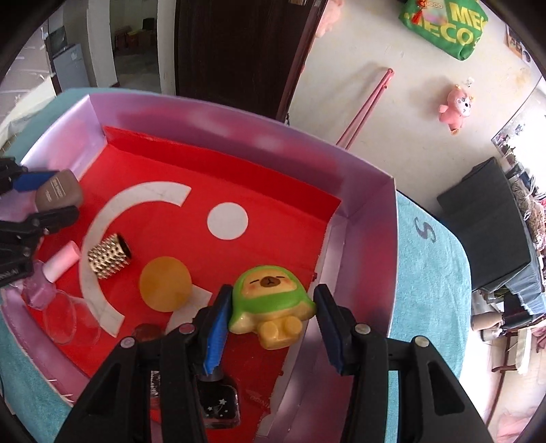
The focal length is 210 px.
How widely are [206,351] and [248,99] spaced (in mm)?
974

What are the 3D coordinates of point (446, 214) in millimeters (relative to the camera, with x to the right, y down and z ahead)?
(1111, -143, 998)

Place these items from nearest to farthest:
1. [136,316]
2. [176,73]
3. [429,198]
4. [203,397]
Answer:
[203,397] → [136,316] → [176,73] → [429,198]

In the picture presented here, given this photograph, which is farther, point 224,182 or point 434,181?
point 434,181

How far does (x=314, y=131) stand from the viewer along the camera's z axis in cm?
109.7

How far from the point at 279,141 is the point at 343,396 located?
0.162 metres

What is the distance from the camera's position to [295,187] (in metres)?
0.155

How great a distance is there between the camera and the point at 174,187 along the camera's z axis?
163 millimetres

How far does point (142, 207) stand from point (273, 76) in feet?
2.492

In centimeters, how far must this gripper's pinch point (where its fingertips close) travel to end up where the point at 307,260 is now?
4.1

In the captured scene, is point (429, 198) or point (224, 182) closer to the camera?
point (224, 182)

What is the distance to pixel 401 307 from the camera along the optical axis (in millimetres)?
163

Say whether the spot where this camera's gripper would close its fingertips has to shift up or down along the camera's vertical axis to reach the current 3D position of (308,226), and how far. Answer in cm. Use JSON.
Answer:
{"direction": "up", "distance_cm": 4.5}

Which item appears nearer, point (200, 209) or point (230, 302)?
point (230, 302)

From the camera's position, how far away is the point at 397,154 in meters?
0.974

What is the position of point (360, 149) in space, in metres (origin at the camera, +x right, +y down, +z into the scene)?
(0.505, -0.504, 1.066)

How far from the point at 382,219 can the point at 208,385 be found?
151 mm

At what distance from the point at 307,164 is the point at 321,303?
0.317ft

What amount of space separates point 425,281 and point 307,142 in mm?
188

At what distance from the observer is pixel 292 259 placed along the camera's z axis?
0.155 m

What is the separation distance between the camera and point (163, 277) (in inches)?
4.73

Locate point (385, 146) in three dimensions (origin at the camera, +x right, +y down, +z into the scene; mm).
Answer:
(625, -506, 970)

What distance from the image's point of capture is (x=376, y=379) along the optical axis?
46 millimetres

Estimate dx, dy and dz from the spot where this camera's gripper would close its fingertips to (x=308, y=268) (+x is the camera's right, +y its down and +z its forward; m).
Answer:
(0.025, -0.013, 0.025)

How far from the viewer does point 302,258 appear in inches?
6.17

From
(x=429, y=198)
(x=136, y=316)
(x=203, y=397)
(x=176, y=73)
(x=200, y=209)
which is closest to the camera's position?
(x=203, y=397)

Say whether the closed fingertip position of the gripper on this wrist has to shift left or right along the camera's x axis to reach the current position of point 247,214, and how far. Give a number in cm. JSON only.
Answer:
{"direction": "left", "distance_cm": 2.1}
